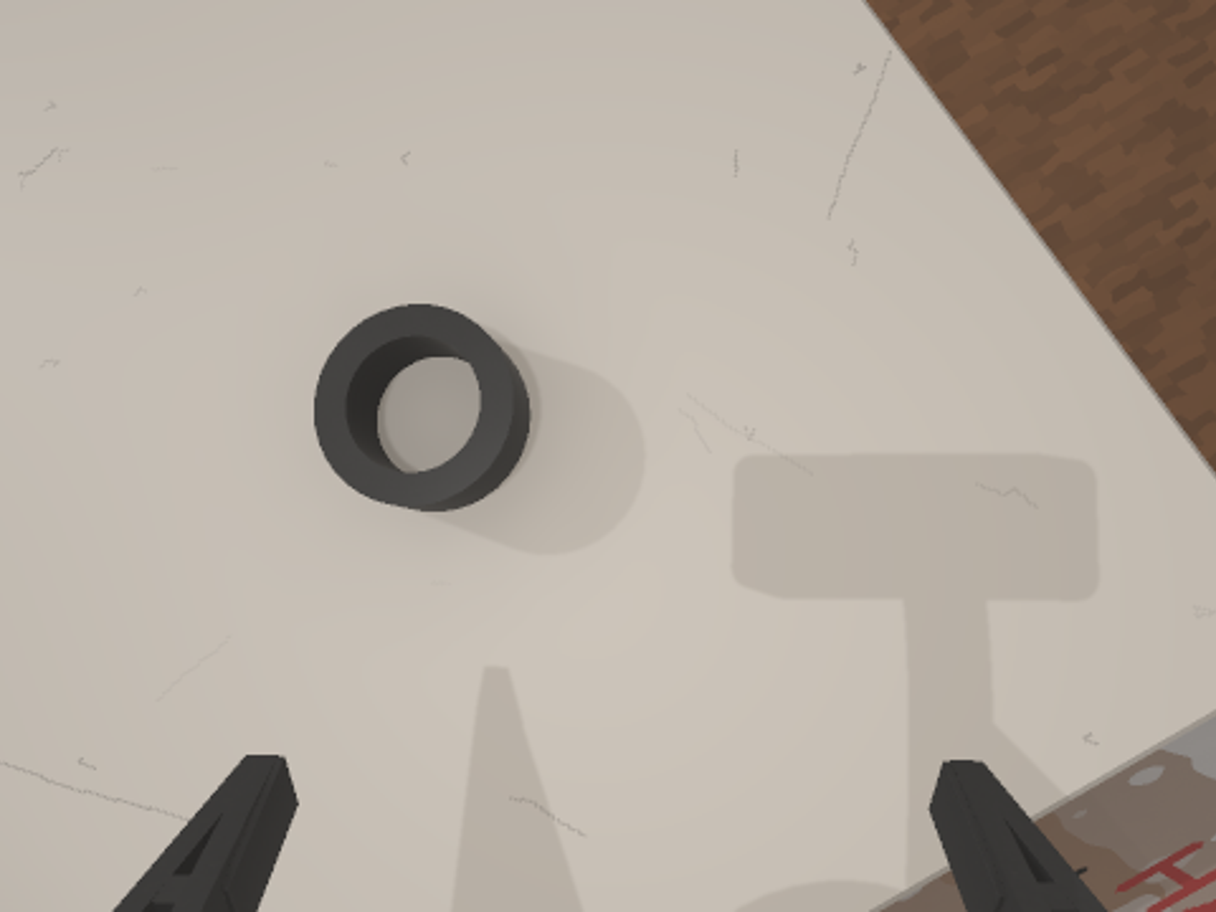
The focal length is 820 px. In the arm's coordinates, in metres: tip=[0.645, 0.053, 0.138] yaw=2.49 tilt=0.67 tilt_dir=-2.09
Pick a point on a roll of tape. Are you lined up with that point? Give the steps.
Roll of tape: at (376, 371)
Going straight down, the gripper lands at: (647, 696)
Error right in the image: about -0.065 m
Error up in the image: about 0.077 m
Image right, in the arm's axes = (cos(yaw), sin(yaw)) = (cos(2.49), sin(2.49)) = (-0.795, 0.606)
Image up, in the arm's axes = (-sin(yaw), cos(yaw)) = (-0.606, -0.795)
Move = error right * image right + error up * image up = -0.065 * (-0.795, 0.606) + 0.077 * (-0.606, -0.795) = (0.005, -0.101) m
Target = tip + move = (0.645, 0.053) + (0.005, -0.101) = (0.650, -0.048) m
Length of the move = sqrt(0.005^2 + (-0.101)^2) = 0.101 m
Lined up (within 0.02 m)? 0.101 >= 0.02, so no
